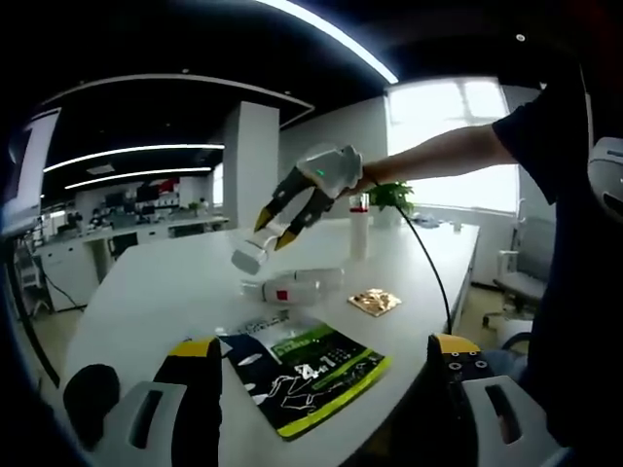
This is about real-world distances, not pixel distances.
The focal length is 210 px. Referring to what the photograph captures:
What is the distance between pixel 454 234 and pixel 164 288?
3.825ft

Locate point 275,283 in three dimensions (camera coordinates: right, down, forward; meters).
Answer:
(-0.066, 0.056, 0.293)

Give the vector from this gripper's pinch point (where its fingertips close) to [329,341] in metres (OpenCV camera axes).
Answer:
(0.011, 0.049, 0.072)

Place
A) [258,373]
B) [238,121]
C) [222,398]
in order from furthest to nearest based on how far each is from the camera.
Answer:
[238,121], [258,373], [222,398]

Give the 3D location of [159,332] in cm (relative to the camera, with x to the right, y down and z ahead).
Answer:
(-20.3, 10.9, 18.2)

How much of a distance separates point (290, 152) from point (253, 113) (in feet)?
3.860

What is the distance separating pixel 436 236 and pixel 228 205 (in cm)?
287.4

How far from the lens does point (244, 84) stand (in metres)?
1.997

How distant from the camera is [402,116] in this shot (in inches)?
87.03

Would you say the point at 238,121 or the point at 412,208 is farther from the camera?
the point at 238,121

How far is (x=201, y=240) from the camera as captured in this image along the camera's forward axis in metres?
0.796

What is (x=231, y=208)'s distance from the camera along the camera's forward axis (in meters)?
2.812

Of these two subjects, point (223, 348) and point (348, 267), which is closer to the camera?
point (223, 348)

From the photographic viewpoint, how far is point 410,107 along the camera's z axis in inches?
82.71

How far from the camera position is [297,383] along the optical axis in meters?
0.141

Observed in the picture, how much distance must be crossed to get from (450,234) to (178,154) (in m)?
5.663

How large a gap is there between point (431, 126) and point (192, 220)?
3.427m

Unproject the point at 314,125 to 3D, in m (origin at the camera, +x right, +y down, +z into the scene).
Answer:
(-0.109, -2.077, 3.169)

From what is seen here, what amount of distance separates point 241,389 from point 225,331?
0.311ft

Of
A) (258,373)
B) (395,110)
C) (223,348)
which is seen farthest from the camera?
(395,110)

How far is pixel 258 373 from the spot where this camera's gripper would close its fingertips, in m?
0.086

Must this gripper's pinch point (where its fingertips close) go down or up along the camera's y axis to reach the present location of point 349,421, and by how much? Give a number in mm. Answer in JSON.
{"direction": "down", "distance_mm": 73}

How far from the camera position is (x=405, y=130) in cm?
224.2

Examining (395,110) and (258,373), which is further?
(395,110)

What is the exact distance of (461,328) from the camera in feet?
3.977

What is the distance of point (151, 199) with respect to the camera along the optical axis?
3.466 m

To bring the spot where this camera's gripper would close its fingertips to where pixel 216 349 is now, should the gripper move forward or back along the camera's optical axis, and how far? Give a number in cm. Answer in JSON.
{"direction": "back", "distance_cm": 3.3}
